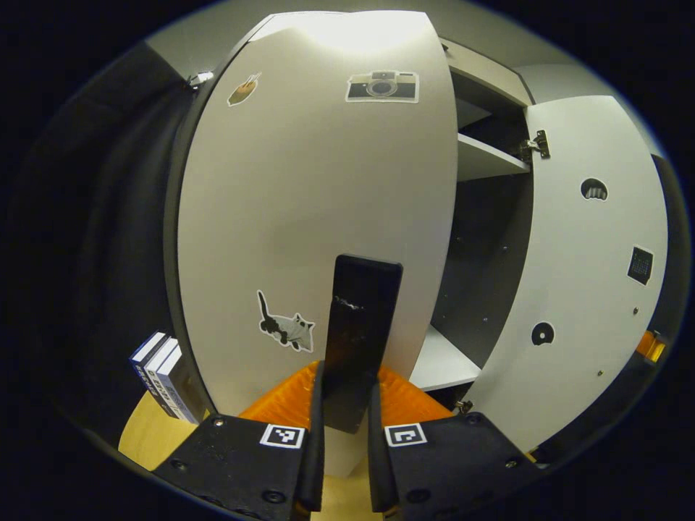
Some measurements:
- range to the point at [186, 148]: 134 millimeters
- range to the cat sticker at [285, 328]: 145 millimeters
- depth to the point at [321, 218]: 130 millimeters
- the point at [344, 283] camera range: 98 millimeters
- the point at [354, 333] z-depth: 100 millimeters
